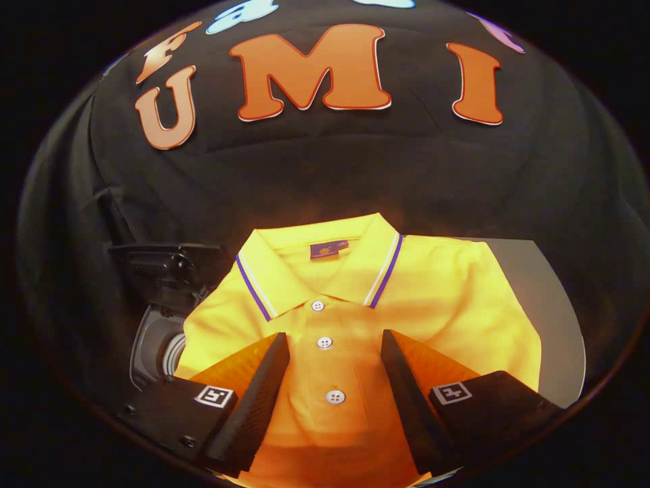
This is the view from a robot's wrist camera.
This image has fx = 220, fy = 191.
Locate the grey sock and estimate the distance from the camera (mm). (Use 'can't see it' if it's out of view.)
can't see it

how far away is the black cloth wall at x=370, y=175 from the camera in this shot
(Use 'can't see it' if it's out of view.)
571 millimeters

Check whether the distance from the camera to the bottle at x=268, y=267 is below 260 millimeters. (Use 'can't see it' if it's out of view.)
can't see it

